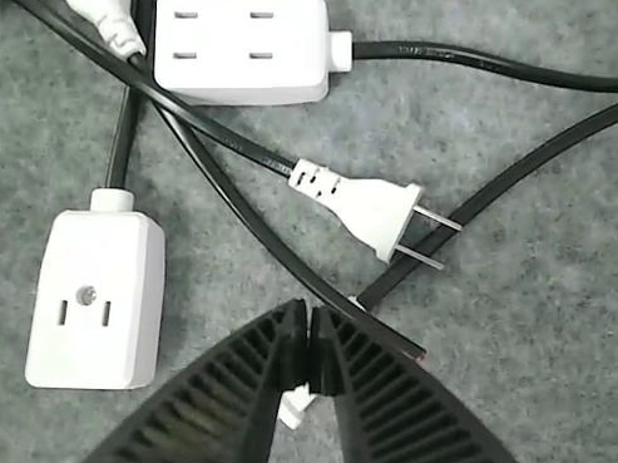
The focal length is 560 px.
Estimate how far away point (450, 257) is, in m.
0.174
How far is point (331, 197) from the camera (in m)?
0.169
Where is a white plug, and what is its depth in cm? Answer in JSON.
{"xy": [232, 45], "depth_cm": 16.3}
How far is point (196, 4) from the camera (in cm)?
16.5
